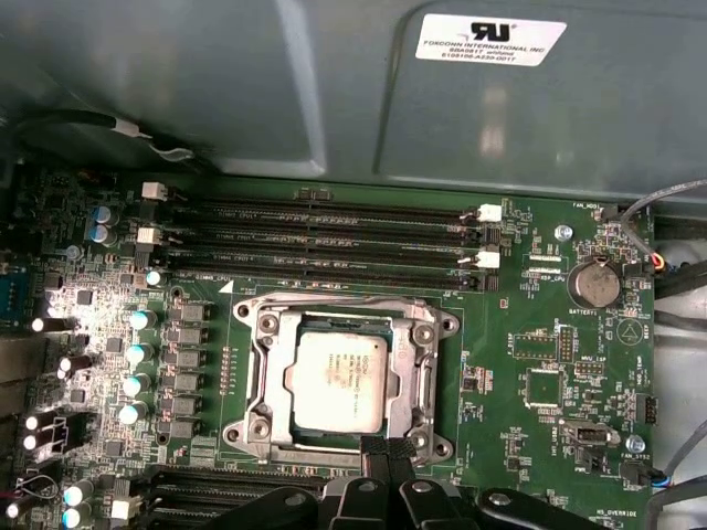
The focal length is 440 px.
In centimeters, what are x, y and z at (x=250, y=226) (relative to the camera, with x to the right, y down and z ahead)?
(-4.7, -2.0, 19.9)

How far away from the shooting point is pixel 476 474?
19.4cm

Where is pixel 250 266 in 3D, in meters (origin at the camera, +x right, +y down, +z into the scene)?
(-0.047, -0.002, 0.199)

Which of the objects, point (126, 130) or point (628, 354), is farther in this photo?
point (628, 354)

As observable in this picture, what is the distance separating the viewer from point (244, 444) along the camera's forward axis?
0.633ft

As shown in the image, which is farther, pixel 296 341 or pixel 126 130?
pixel 296 341

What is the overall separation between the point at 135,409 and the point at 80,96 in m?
0.13

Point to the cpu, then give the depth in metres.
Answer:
(340,379), 0.190 metres

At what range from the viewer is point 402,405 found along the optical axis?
7.46 inches

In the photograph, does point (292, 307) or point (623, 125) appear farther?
point (292, 307)

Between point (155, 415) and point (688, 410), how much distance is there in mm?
254

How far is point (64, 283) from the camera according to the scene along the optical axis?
7.93 inches

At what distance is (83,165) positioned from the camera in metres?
0.20

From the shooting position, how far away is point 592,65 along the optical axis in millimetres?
104

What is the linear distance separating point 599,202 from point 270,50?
16.9 centimetres

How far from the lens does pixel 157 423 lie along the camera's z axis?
19.6cm

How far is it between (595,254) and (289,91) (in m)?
0.15

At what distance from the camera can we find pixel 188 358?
19.2 centimetres
